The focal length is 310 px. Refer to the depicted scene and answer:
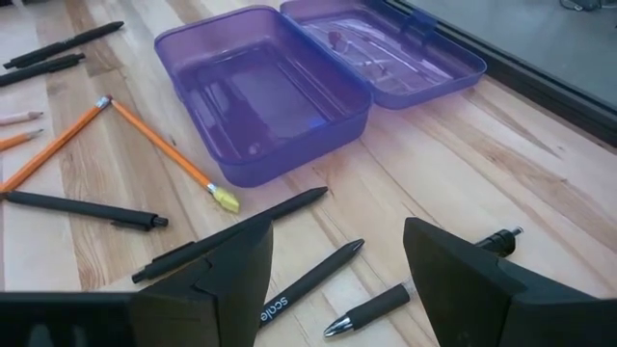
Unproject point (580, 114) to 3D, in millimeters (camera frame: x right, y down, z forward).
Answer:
(238, -55, 274)

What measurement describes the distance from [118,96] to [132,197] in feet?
0.47

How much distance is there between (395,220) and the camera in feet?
0.74

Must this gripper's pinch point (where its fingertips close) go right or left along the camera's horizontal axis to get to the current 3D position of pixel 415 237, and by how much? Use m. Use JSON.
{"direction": "right", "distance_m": 0.022}

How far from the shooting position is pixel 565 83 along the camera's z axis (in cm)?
28.9

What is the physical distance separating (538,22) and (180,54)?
8.554 ft

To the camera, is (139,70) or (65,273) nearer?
(65,273)

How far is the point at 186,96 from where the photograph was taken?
302 mm

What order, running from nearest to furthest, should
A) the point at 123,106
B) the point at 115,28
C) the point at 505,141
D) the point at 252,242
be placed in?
the point at 252,242
the point at 505,141
the point at 123,106
the point at 115,28

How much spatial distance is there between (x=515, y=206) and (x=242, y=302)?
23.0 centimetres

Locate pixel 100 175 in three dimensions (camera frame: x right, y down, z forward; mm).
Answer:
(-177, 0, 262)

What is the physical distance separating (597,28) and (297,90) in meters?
2.68

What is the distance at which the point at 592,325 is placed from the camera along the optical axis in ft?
0.14

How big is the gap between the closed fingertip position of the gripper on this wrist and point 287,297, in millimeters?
100

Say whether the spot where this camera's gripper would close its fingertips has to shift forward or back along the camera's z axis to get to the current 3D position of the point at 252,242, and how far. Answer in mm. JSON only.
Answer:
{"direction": "back", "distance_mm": 26}

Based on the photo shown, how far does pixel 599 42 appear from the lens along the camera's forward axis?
191.5 cm

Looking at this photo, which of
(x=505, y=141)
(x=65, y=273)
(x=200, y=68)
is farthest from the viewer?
(x=200, y=68)

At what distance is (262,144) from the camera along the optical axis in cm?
27.5

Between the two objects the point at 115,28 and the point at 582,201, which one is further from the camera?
the point at 115,28

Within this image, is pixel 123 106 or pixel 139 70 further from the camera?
pixel 139 70

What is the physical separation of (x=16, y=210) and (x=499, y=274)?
0.32 meters

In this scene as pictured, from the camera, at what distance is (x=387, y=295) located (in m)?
0.19

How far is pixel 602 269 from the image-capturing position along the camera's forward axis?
200 mm

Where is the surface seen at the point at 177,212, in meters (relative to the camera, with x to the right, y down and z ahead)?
(-0.101, 0.028, 0.237)

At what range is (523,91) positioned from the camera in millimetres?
304

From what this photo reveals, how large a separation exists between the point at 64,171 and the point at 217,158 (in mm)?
150

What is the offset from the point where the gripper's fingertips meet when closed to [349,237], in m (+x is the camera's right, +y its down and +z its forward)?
(0.016, 0.025, 0.110)
